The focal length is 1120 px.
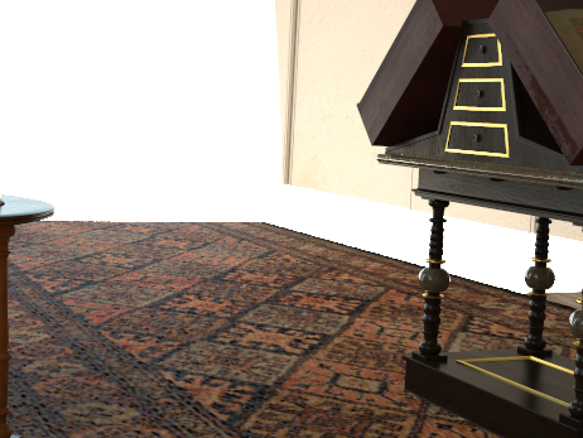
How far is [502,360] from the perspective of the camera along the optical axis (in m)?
5.54

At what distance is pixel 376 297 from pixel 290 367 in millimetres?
2550

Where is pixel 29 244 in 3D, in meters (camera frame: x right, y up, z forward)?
(-2.44, -0.23, 10.48)

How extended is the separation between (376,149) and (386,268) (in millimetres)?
8398

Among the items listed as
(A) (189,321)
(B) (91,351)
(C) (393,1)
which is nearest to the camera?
(B) (91,351)

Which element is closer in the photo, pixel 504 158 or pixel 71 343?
pixel 504 158

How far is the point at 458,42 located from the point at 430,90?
1.17 feet

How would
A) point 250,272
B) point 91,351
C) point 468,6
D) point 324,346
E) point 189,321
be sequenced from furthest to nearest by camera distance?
1. point 250,272
2. point 189,321
3. point 324,346
4. point 91,351
5. point 468,6

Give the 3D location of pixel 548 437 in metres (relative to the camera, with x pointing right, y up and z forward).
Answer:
(1.04, -0.88, 4.52)

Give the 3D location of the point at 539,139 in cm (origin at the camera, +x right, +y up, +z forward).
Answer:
(101, 32, 452)

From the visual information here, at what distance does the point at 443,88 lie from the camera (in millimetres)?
5228

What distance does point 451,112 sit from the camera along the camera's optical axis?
4.98 m

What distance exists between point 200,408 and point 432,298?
4.10 feet

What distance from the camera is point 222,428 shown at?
4754mm

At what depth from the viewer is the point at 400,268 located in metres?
10.1

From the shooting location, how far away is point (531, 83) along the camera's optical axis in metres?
4.28

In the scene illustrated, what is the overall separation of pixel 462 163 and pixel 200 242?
6.61m

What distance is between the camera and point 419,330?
718 cm

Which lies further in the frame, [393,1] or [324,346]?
[393,1]

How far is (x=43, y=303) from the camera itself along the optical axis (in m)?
7.45

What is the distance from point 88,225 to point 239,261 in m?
2.98

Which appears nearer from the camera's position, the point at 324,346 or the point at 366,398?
the point at 366,398

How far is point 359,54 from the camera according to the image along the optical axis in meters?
18.9
